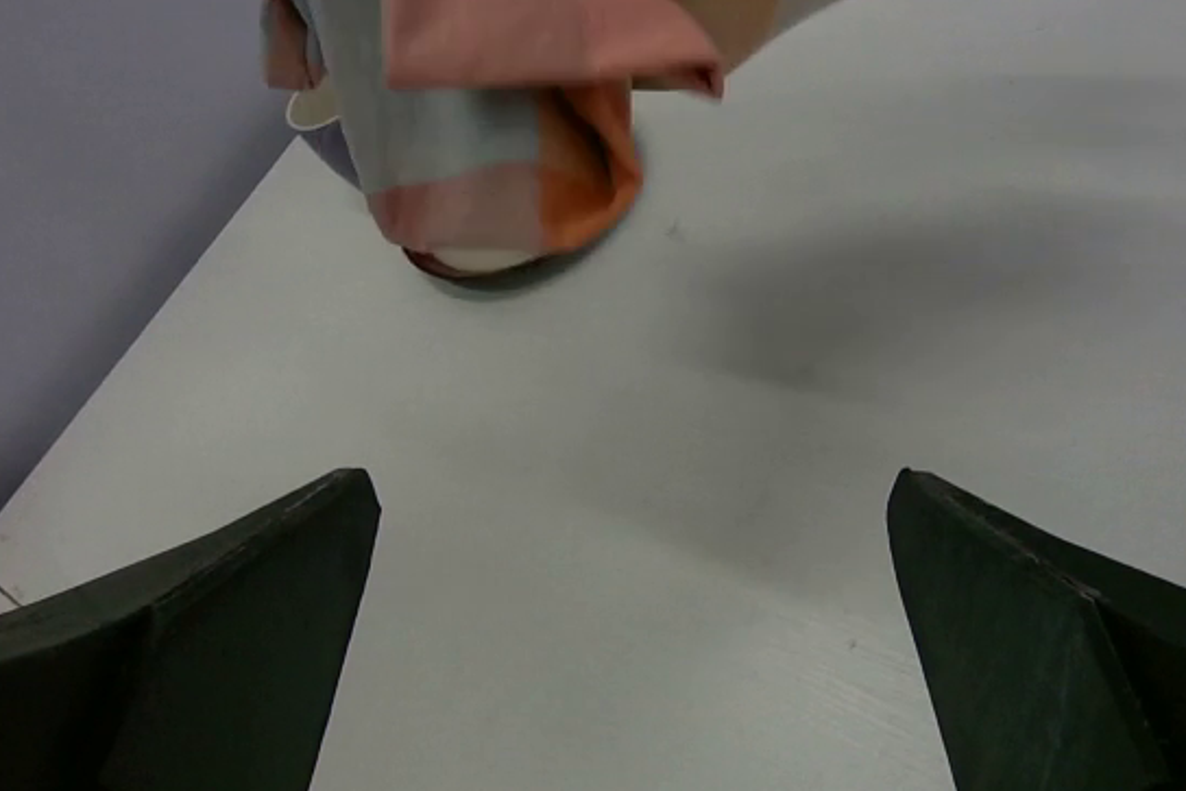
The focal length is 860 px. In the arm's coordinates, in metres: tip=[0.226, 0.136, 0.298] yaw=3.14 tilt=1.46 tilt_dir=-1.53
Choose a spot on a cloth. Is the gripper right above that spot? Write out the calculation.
Cloth: at (482, 18)
Where the gripper would land: (879, 764)
Error right in the picture ≈ -0.058 m
Error up in the picture ≈ 0.188 m
Picture right, in the arm's axes = (cos(yaw), sin(yaw)) = (cos(3.14), sin(3.14)) = (-1.000, 0.002)
Picture up, in the arm's axes = (-sin(yaw), cos(yaw)) = (-0.002, -1.000)
Move = error right * picture right + error up * picture up = -0.058 * (-1.000, 0.002) + 0.188 * (-0.002, -1.000) = (0.058, -0.188) m
New position = tip + move = (0.226, 0.136) + (0.058, -0.188) = (0.284, -0.052) m
Distance to move = sqrt(0.058^2 + (-0.188)^2) = 0.197 m
Lined up (within 0.02 m)? 0.197 >= 0.02, so no
